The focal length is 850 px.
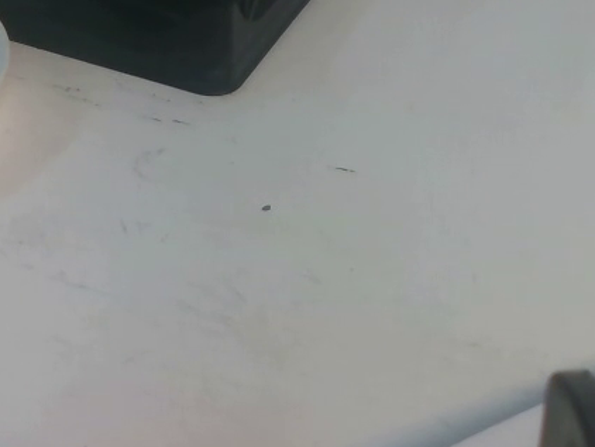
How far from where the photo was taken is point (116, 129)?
1.251ft

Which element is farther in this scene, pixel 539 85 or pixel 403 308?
pixel 539 85

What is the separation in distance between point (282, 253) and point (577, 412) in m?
0.229

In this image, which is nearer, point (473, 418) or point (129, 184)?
point (473, 418)

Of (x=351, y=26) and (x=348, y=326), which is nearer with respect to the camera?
(x=348, y=326)

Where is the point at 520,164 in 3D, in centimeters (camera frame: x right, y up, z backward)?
(10.2, 2.7, -39.5)

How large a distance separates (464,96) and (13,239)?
0.779ft

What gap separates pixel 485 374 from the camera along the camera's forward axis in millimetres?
287

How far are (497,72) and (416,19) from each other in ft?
0.226

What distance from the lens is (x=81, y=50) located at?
16.62 inches

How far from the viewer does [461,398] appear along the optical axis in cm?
27.7

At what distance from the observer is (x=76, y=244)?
317mm

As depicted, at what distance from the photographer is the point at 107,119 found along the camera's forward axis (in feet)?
1.269

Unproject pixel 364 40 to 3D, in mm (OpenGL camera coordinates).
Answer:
(37, 101, -479)

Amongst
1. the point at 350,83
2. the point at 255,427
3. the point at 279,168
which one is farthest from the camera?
the point at 350,83

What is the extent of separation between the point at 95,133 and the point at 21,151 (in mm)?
33

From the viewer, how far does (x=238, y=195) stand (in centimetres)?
35.3

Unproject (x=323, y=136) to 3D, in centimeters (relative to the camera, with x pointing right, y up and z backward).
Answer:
(1.2, 4.0, -39.6)

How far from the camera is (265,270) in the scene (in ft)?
1.041

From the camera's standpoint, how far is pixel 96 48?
41.9cm

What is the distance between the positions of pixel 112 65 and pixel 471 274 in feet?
0.677

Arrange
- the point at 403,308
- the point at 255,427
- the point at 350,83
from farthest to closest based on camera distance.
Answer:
1. the point at 350,83
2. the point at 403,308
3. the point at 255,427

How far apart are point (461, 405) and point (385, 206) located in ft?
0.351
